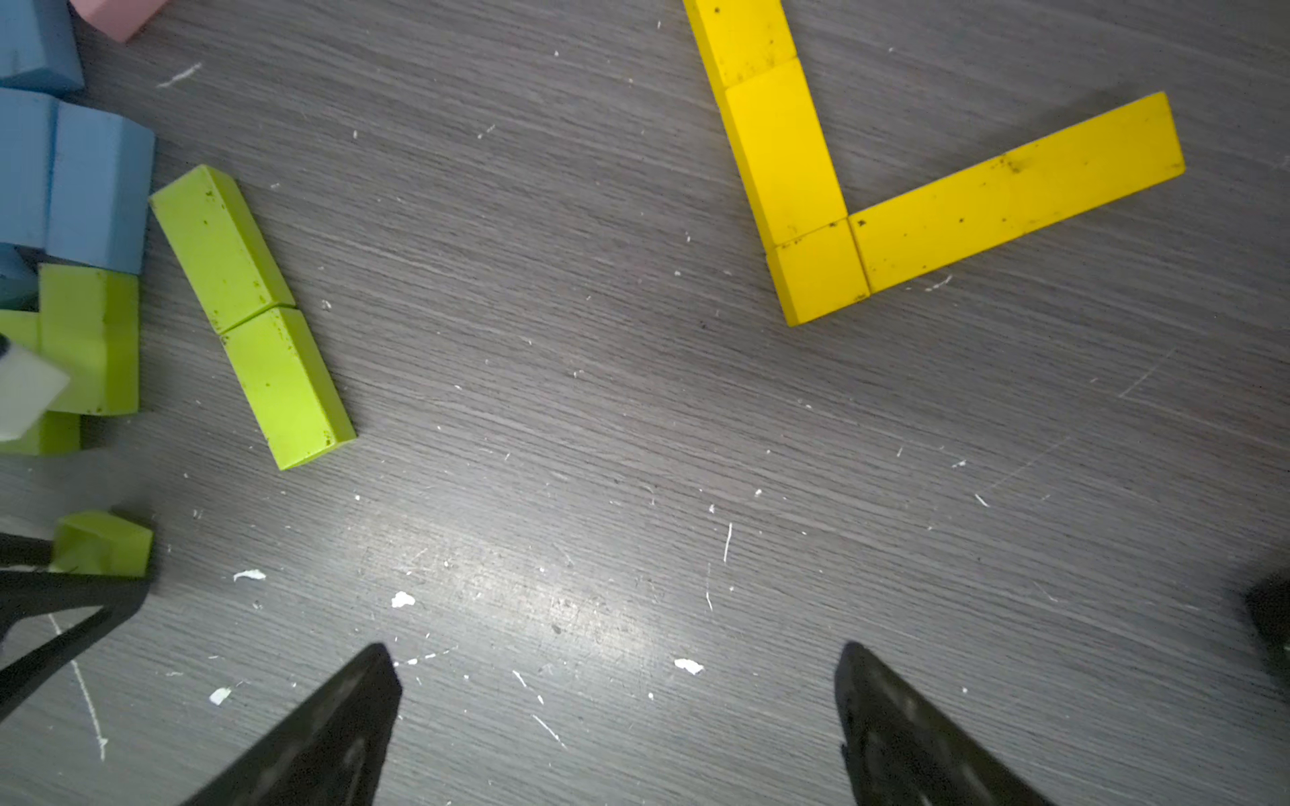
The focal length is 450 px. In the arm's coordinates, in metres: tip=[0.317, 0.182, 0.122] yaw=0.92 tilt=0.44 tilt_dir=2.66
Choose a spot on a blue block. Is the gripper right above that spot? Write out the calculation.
Blue block: at (101, 186)
Where the gripper would land: (647, 519)
Error right in the picture ≈ -0.236 m
Error up in the picture ≈ 0.133 m
Picture right, in the arm's axes = (cos(yaw), sin(yaw)) = (cos(0.92), sin(0.92)) = (0.606, 0.796)
Picture up, in the arm's axes = (-sin(yaw), cos(yaw)) = (-0.796, 0.606)
Move = error right × picture right + error up × picture up = -0.236 × (0.606, 0.796) + 0.133 × (-0.796, 0.606) = (-0.249, -0.107) m
Target = tip + move = (0.317, 0.182) + (-0.249, -0.107) = (0.068, 0.075) m
Distance to move = √((-0.249)² + (-0.107)²) = 0.271 m
Lined up (within 0.02 m)? 0.271 ≥ 0.02, so no
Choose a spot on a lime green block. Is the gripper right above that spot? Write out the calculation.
Lime green block: at (199, 205)
Where the gripper would land: (647, 519)
Error right in the picture ≈ -0.191 m
Error up in the picture ≈ 0.125 m
Picture right, in the arm's axes = (cos(yaw), sin(yaw)) = (cos(0.92), sin(0.92)) = (0.606, 0.796)
Picture up, in the arm's axes = (-sin(yaw), cos(yaw)) = (-0.796, 0.606)
Move = error right × picture right + error up × picture up = -0.191 × (0.606, 0.796) + 0.125 × (-0.796, 0.606) = (-0.215, -0.076) m
Target = tip + move = (0.317, 0.182) + (-0.215, -0.076) = (0.102, 0.106) m
Distance to move = √((-0.215)² + (-0.076)²) = 0.228 m
Lined up (within 0.02 m)? 0.228 ≥ 0.02, so no
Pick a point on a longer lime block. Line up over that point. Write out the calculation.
Longer lime block: at (96, 371)
Where the gripper would land: (647, 519)
Error right in the picture ≈ -0.241 m
Error up in the picture ≈ 0.059 m
Picture right, in the arm's axes = (cos(yaw), sin(yaw)) = (cos(0.92), sin(0.92)) = (0.606, 0.796)
Picture up, in the arm's axes = (-sin(yaw), cos(yaw)) = (-0.796, 0.606)
Move = error right × picture right + error up × picture up = -0.241 × (0.606, 0.796) + 0.059 × (-0.796, 0.606) = (-0.193, -0.156) m
Target = tip + move = (0.317, 0.182) + (-0.193, -0.156) = (0.124, 0.026) m
Distance to move = √((-0.193)² + (-0.156)²) = 0.248 m
Lined up before the move (within 0.02 m)? 0.248 ≥ 0.02, so no
